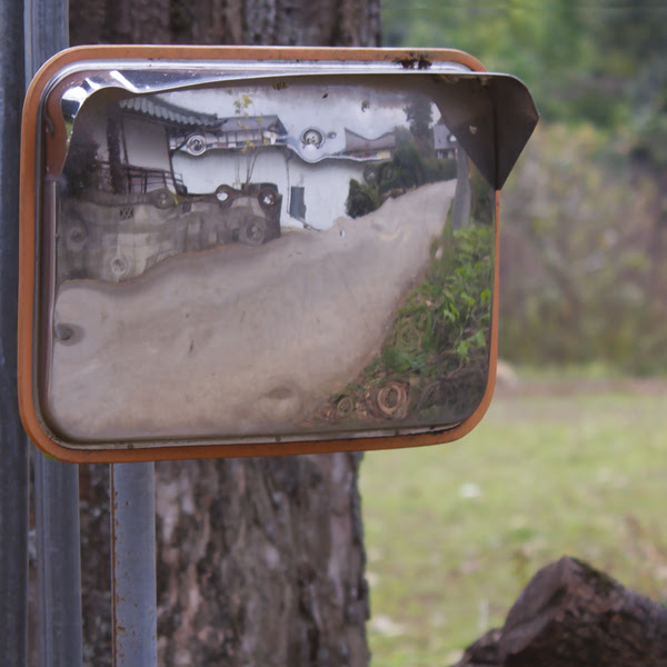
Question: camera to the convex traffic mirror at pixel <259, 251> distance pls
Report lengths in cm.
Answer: The camera is 238.8 cm from the convex traffic mirror at pixel <259, 251>.

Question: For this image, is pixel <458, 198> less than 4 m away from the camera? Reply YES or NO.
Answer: YES

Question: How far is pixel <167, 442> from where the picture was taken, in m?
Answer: Roughly 2.434 m.

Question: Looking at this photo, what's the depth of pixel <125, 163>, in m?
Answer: Around 2.349 m.

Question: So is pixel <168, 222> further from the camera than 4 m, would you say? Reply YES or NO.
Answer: NO

